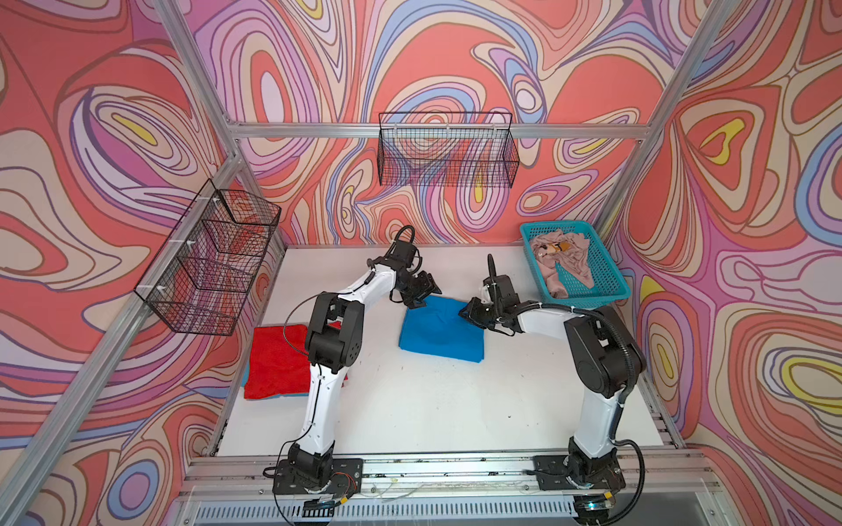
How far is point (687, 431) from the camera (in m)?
0.835
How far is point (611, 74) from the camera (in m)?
0.845
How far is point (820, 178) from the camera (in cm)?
53.9
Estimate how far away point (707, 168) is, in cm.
76.2
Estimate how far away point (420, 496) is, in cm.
72.7
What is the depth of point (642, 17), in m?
0.758
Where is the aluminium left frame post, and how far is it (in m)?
(130, 321), 0.585 m
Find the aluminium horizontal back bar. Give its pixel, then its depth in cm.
(236, 131), 90.7 cm
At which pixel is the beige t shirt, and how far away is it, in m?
(570, 250), 1.168 m
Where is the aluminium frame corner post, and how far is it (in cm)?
(716, 12), 72.0 cm
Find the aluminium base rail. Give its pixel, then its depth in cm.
(395, 490), 73.8 cm
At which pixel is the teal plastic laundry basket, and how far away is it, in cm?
(572, 264), 117.5 cm
